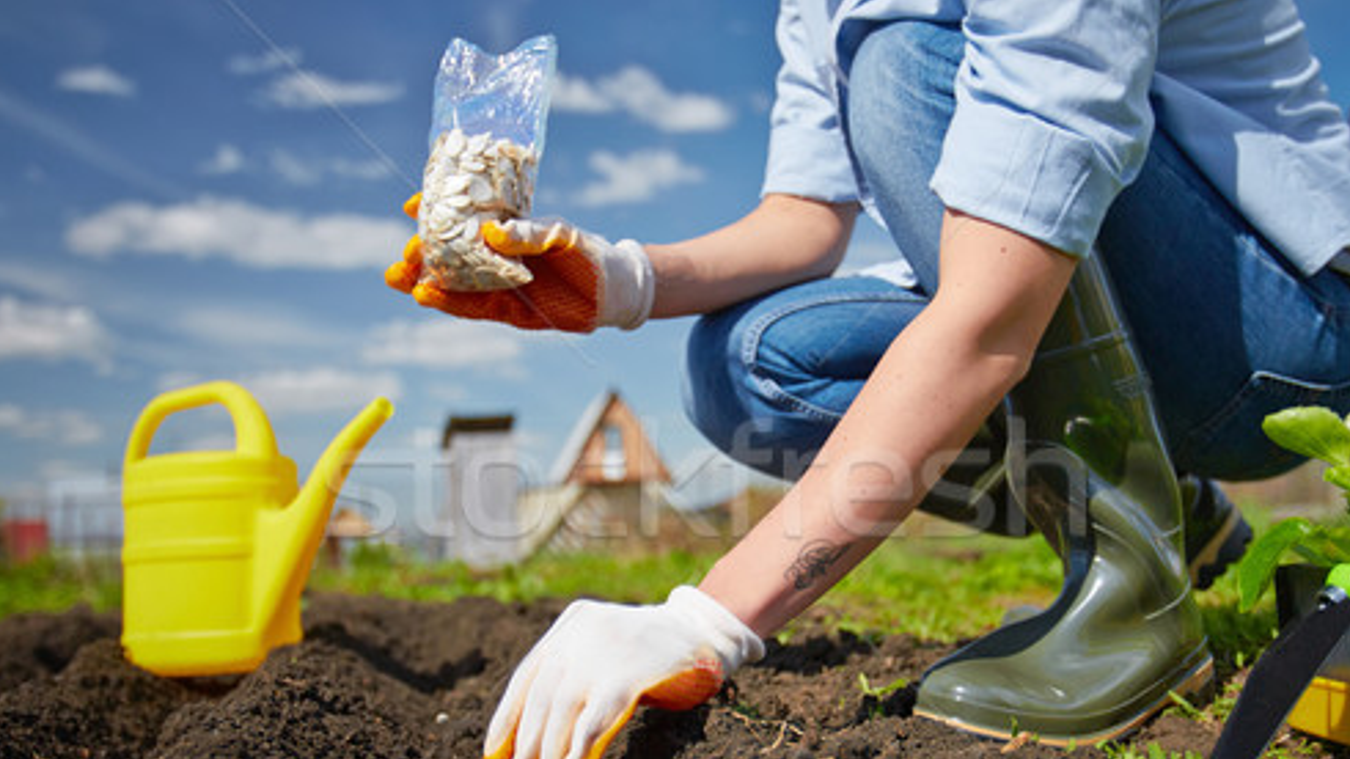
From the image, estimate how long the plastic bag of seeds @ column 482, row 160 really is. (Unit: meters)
about 0.201 m
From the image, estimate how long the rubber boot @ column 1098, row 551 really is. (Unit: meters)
about 0.361 m
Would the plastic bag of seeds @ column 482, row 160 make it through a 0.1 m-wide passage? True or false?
true
